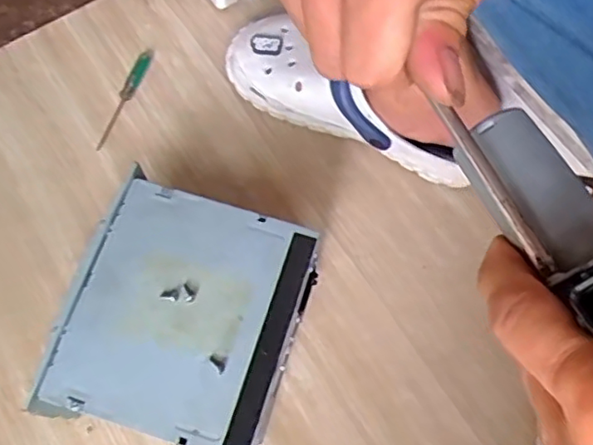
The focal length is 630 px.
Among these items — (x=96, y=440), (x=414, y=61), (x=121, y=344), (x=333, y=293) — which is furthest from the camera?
(x=333, y=293)

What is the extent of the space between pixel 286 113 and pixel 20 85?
25.3 cm

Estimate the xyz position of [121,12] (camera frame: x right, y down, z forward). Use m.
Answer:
(-0.167, -0.201, 0.604)

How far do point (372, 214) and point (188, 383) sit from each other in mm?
240

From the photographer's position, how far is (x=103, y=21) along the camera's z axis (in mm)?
604

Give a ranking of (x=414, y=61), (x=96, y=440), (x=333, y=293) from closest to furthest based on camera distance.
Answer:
(x=414, y=61)
(x=96, y=440)
(x=333, y=293)

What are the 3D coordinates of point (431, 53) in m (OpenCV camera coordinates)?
(0.043, -0.054, 0.201)

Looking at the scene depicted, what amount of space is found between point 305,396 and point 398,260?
148 millimetres

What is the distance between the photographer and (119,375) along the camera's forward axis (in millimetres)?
430

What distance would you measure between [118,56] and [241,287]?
287 mm

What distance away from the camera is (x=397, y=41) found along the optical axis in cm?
19.6

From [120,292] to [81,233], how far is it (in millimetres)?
135

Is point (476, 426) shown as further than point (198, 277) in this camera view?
Yes

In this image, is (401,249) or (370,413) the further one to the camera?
(401,249)

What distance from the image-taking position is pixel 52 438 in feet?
1.676

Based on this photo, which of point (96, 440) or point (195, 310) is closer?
point (195, 310)

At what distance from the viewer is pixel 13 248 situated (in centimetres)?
55.9

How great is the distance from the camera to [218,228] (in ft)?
1.538

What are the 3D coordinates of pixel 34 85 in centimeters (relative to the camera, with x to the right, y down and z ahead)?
(-24.5, -12.9, 59.1)

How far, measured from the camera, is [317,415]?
1.701ft

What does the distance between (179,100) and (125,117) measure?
2.09 inches

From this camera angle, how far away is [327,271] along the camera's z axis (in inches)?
22.15

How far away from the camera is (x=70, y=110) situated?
0.590 m
